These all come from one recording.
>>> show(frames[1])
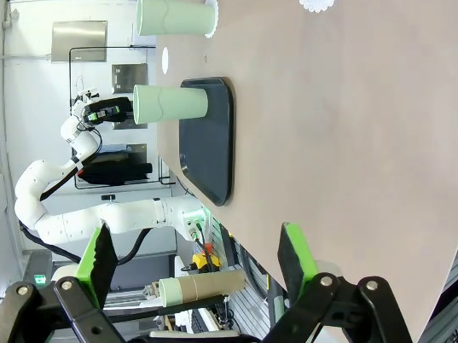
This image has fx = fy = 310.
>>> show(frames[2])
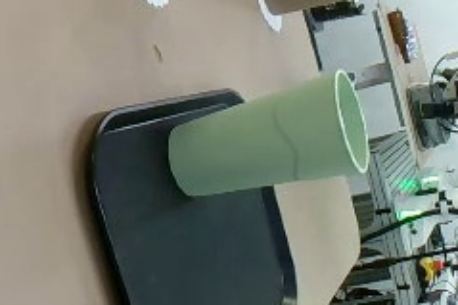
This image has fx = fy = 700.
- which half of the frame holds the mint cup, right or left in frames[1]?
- Left.
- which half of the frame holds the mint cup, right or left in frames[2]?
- Right.
